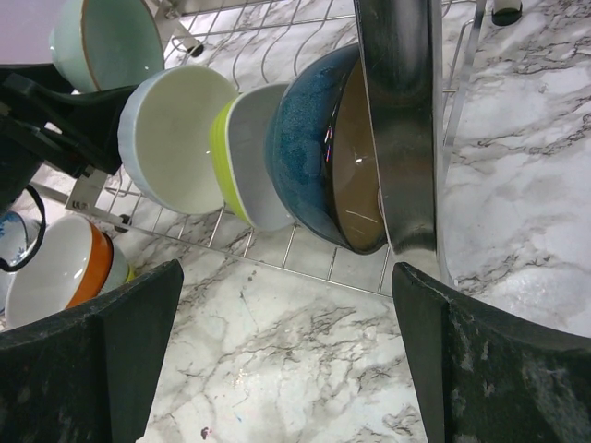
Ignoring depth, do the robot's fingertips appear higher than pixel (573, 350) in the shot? yes
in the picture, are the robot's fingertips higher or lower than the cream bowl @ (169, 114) lower
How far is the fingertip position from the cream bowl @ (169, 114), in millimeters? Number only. 190
